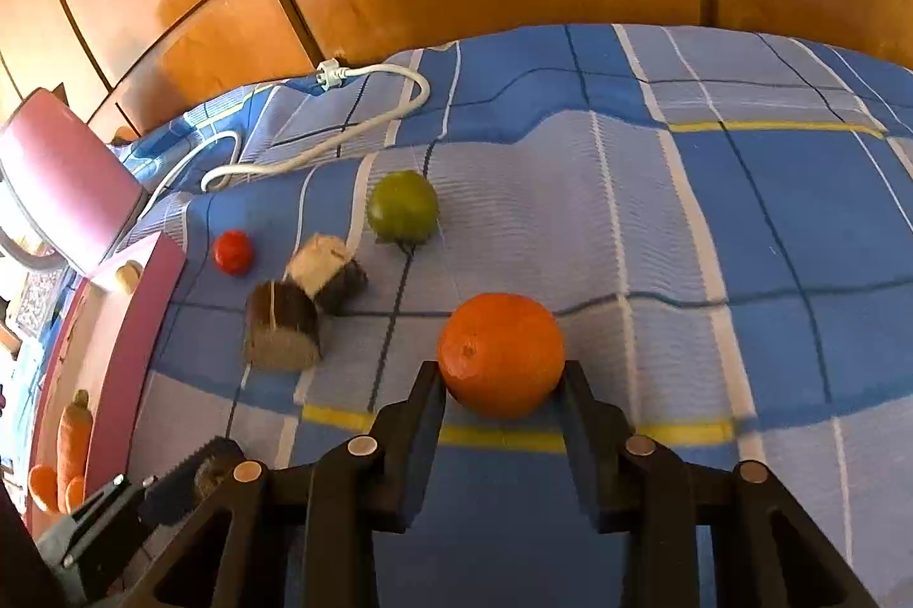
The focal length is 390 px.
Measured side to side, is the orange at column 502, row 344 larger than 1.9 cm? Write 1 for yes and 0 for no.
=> 1
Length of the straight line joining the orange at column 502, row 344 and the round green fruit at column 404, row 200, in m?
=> Approximately 0.09 m
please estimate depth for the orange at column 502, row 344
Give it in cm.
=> Approximately 10 cm
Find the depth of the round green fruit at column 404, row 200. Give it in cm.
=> Approximately 16 cm
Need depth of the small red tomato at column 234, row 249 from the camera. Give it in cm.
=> Approximately 19 cm
